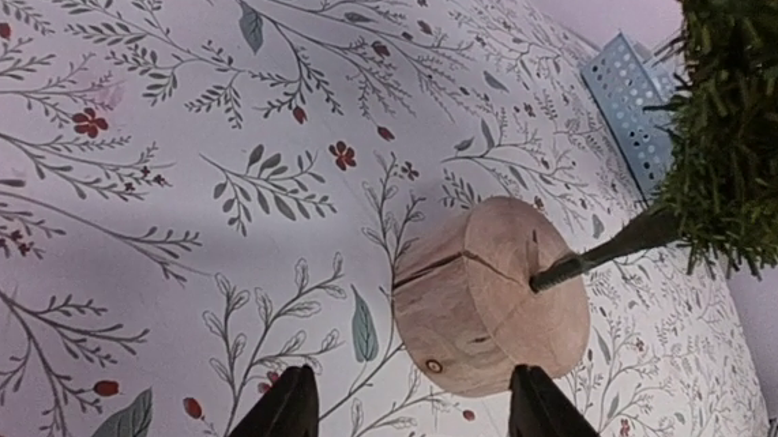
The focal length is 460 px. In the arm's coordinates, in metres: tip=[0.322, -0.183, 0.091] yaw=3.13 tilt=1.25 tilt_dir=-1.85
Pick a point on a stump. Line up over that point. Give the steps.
Stump: at (473, 321)
Going straight down, the gripper lands at: (263, 416)
Gap right in the image ≈ 0.065 m
Gap up in the image ≈ 0.043 m
Image right, in the arm's axes = (cos(yaw), sin(yaw)) = (cos(3.13), sin(3.13)) = (-1.000, 0.012)
Image up, in the arm's axes = (-sin(yaw), cos(yaw)) = (-0.012, -1.000)
Move = gap right * image right + gap up * image up = 0.065 * (-1.000, 0.012) + 0.043 * (-0.012, -1.000) = (-0.066, -0.042) m
New position = tip + move = (0.322, -0.183) + (-0.066, -0.042) = (0.256, -0.225) m
Length of the move = sqrt((-0.066)^2 + (-0.042)^2) = 0.078 m
Already lined up (within 0.02 m)? 0.078 >= 0.02, so no
